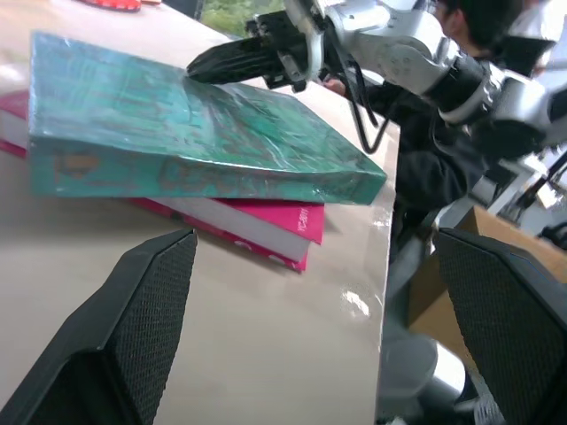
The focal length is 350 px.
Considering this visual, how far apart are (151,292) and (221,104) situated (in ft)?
0.823

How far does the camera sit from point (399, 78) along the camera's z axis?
1.097ft

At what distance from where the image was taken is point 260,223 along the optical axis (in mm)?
236

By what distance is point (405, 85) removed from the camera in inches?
13.31

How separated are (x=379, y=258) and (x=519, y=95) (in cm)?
21.1

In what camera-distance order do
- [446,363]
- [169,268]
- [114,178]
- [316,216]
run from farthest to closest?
[446,363] → [316,216] → [114,178] → [169,268]

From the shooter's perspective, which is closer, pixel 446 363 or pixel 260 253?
pixel 260 253

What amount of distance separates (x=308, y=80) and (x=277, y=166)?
5.06 inches

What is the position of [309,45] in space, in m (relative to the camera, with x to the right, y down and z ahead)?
(0.022, -0.145, 0.299)

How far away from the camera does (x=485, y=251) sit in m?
0.078

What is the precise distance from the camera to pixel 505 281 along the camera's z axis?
70mm

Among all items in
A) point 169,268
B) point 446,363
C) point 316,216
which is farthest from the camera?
point 446,363

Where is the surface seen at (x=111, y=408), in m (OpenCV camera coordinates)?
(-0.029, 0.033, 0.058)

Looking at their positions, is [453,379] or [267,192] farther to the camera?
[453,379]

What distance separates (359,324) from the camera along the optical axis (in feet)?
0.765

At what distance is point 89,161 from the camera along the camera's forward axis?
175 millimetres

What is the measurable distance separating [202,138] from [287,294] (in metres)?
0.117

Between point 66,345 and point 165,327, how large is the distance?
0.023 m

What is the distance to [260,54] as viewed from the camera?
12.12 inches

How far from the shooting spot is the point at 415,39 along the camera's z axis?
0.989 feet

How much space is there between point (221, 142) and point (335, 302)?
0.133 meters

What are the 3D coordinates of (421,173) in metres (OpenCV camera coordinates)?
(0.326, -0.097, 0.829)

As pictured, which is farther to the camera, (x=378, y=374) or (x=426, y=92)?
(x=426, y=92)
